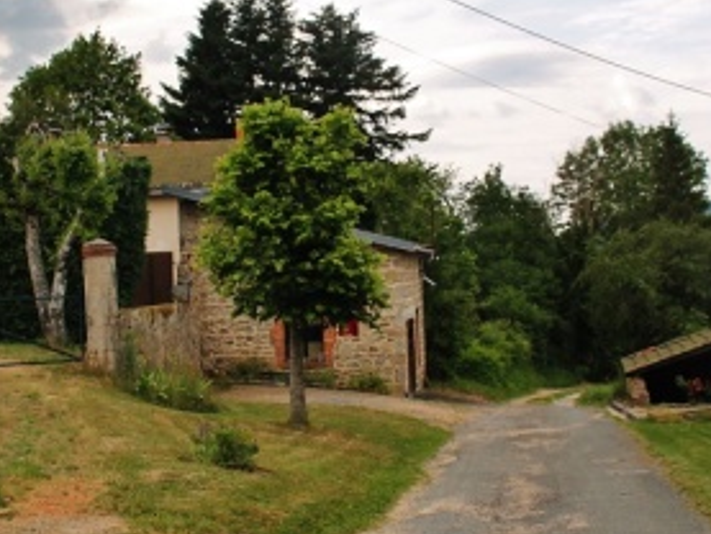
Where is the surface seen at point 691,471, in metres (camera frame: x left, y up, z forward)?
(-4.66, -2.82, 16.72)

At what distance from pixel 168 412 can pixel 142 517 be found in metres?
7.76

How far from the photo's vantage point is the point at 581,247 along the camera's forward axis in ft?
210

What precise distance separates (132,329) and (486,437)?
717 centimetres

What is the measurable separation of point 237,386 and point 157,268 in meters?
4.19

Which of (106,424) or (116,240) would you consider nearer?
(106,424)

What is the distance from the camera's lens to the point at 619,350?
56987 millimetres

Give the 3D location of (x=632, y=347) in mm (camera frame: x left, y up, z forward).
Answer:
(-12985, -3780, 56477)

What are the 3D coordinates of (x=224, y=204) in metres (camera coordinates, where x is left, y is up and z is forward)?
(2.18, 1.05, 20.14)

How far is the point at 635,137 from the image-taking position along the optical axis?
250 ft

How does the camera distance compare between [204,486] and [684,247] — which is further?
[684,247]

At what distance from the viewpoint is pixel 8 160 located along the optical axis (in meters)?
27.1

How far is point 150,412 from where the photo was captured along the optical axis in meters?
18.9

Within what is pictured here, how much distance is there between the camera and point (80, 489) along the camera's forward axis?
12936 millimetres

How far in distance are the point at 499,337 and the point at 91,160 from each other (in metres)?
26.3

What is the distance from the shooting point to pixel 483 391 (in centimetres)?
4304

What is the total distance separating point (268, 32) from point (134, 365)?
41199mm

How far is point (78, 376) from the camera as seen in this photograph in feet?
68.4

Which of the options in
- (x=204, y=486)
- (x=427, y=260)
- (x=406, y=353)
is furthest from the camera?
(x=427, y=260)

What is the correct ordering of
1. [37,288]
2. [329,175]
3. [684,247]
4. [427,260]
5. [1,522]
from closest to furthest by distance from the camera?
[1,522] < [329,175] < [37,288] < [427,260] < [684,247]

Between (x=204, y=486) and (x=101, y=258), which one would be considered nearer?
(x=204, y=486)

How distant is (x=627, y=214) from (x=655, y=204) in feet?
8.64

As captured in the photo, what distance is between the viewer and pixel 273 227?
64.4 feet
